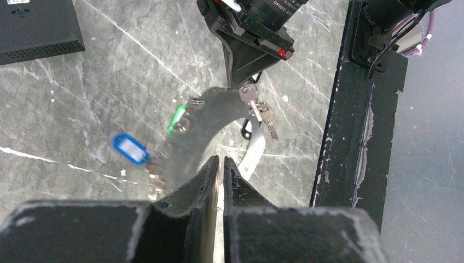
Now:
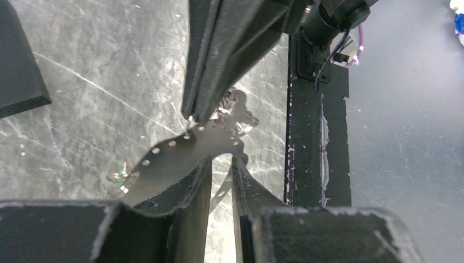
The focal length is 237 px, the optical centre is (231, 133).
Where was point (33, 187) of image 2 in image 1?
[60, 136]
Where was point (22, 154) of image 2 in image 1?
[52, 100]
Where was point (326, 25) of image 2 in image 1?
[397, 2]
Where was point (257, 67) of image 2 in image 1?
[306, 43]
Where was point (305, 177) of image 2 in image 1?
[338, 171]
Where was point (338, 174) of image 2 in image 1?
[376, 174]
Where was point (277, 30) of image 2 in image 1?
moved
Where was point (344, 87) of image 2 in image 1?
[399, 79]
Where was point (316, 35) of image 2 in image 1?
[381, 15]
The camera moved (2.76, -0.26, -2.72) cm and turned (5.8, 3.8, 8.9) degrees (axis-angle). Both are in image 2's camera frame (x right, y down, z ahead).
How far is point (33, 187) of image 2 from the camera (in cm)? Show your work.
Same point in image 1: (60, 136)
Lens distortion: small
Without the rotation = (60, 136) rotated by (-5.8, -3.8, -8.9) degrees = (37, 190)
Parallax in x = 37 - 33 = 4 px, too small to triangulate
Estimated depth ≈ 29.0 cm
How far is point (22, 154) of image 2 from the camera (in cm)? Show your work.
Same point in image 1: (52, 100)
Lens distortion: small
Without the rotation = (52, 100) rotated by (-5.8, -3.8, -8.9) degrees = (25, 154)
Parallax in x = 25 - 22 = 3 px, too small to triangulate
Estimated depth ≈ 29.7 cm
